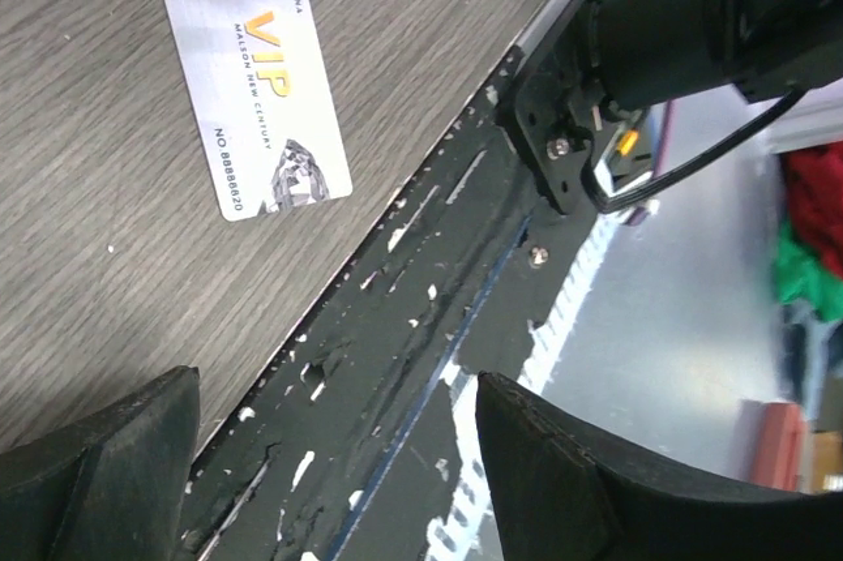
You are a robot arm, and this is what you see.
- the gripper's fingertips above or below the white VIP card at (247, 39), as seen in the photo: below
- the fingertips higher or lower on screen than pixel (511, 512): higher
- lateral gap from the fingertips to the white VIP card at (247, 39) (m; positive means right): -0.028
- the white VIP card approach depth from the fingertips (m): 0.096
